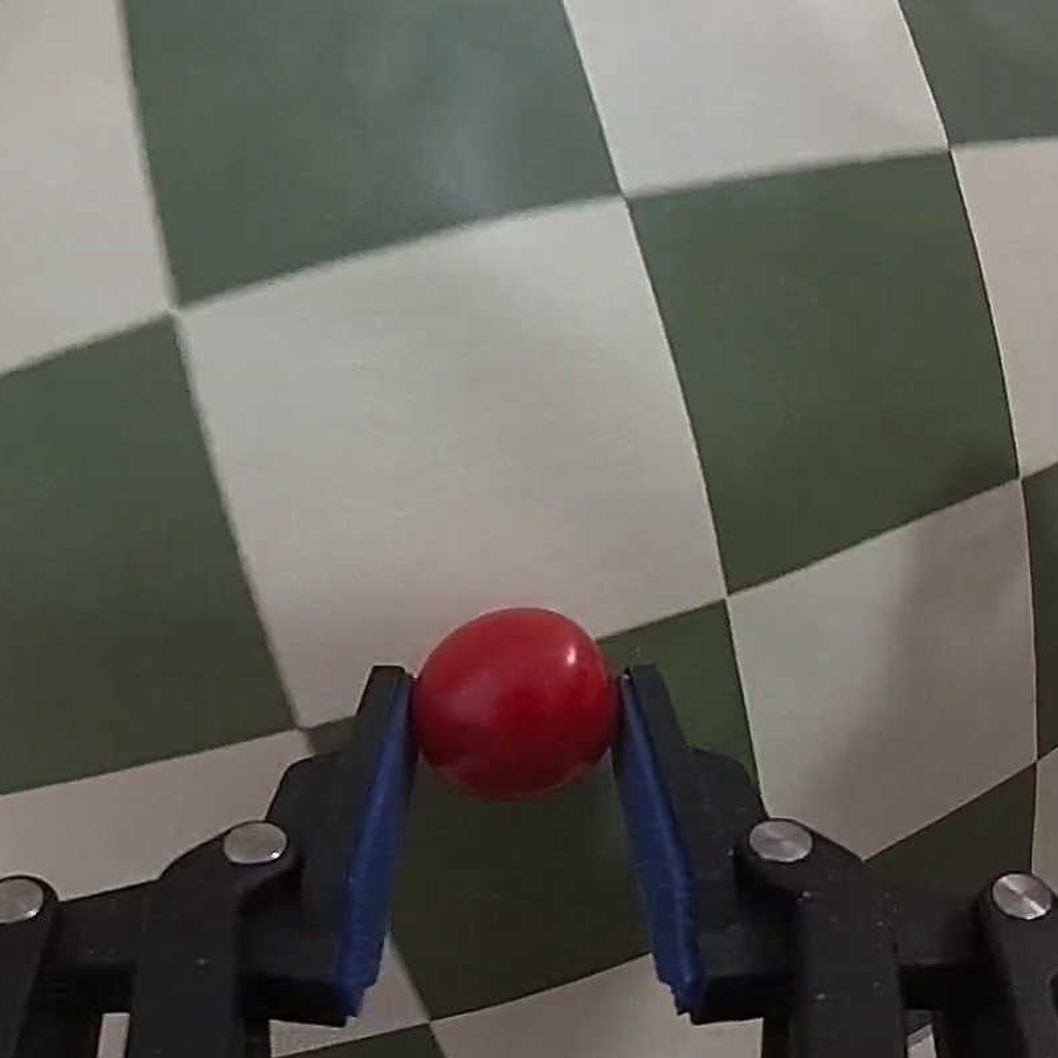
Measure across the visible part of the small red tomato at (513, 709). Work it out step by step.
Physical size ≈ 2.8 cm
Endpoints: (473, 620), (550, 789)
Size in the image = √((550 − 473)² + (789 − 620)²) = 186 px
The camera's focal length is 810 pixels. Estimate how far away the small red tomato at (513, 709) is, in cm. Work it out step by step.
Depth = focal length × physical size ÷ size in the image = 810 × 2.8 ÷ 186 = 12.2 cm
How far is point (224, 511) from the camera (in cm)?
13.1
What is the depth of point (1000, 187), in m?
0.152
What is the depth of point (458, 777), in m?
0.114
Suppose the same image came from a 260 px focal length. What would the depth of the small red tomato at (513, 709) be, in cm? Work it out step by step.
Depth = focal length × physical size ÷ size in the image = 260 × 2.8 ÷ 186 = 3.9 cm
